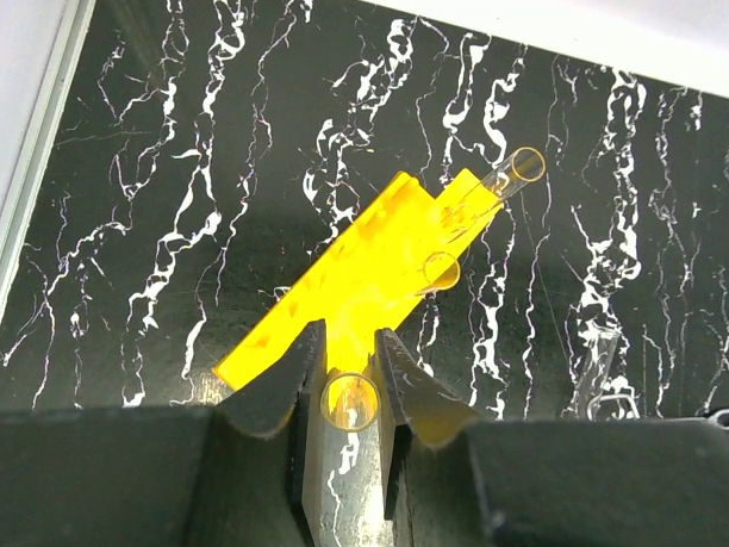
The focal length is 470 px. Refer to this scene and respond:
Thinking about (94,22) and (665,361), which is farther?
(665,361)

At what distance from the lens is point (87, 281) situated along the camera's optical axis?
37.1 cm

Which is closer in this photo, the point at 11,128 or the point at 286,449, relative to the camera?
the point at 286,449

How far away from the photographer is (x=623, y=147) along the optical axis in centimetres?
46.2

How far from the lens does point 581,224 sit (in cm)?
44.3

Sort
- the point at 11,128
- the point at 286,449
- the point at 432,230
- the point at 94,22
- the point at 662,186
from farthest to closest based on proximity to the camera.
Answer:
the point at 662,186, the point at 94,22, the point at 11,128, the point at 432,230, the point at 286,449

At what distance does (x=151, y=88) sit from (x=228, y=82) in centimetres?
6.5

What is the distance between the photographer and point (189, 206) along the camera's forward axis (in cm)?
39.2

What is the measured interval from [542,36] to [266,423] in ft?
1.68

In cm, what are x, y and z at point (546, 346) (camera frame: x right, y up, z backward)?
(16.4, -6.6, -41.9)

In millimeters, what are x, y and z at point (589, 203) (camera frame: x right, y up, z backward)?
(216, 68, -447)

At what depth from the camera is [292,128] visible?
416 millimetres

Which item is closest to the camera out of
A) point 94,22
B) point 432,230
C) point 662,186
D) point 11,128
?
point 432,230

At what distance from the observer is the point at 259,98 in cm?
41.5

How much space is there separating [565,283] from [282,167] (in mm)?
279

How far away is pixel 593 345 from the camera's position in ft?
1.40

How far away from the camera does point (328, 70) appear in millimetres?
429

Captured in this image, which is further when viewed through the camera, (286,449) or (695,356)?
(695,356)

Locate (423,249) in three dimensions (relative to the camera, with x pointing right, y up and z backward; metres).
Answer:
(0.040, 0.016, -0.319)

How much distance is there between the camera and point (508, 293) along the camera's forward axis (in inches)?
16.60

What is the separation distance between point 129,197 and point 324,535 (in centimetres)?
32.1

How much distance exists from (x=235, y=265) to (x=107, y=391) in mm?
140

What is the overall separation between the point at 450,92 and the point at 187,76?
24.1 centimetres
